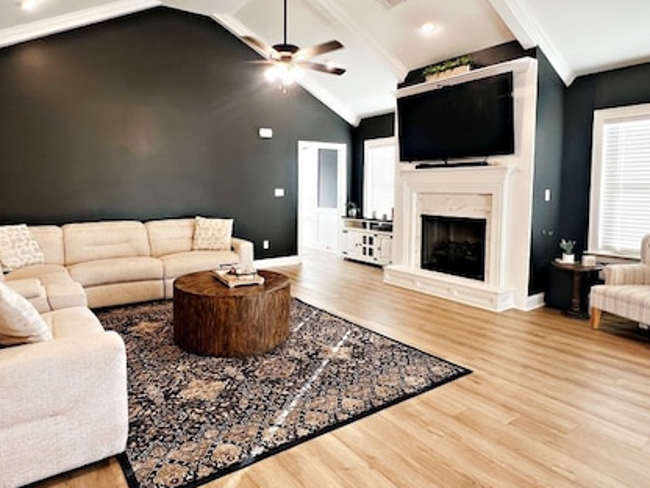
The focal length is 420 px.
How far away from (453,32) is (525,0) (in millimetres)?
809

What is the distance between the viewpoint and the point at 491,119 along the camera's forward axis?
4.78 metres

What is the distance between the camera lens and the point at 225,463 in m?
2.06

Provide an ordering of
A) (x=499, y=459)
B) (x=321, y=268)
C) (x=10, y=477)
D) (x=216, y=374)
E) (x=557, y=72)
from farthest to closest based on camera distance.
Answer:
1. (x=321, y=268)
2. (x=557, y=72)
3. (x=216, y=374)
4. (x=499, y=459)
5. (x=10, y=477)

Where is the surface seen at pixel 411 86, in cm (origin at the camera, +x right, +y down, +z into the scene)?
(108, -205, 543)

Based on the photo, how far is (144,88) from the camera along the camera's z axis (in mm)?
5163

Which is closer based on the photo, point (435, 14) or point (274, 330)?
point (274, 330)

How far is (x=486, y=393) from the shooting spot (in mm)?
2956

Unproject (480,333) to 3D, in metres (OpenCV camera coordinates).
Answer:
(1.36, 0.79, 4.08)

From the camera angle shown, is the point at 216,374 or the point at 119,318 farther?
the point at 119,318

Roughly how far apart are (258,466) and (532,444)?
1.43 m

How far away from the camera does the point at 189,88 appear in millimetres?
5537

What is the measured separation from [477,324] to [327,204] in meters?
4.60

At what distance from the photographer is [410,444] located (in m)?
2.36

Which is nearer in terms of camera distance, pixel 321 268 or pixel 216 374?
pixel 216 374

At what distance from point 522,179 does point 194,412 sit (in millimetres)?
4047

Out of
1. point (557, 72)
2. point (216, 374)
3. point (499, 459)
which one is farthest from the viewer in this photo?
point (557, 72)

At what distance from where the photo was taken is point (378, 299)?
16.5 feet

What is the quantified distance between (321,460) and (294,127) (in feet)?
18.1

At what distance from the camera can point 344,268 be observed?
266 inches

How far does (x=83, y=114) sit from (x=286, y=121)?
3.05 metres

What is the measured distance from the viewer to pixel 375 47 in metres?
5.39

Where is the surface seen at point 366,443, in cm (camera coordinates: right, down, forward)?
(19, 103, 233)
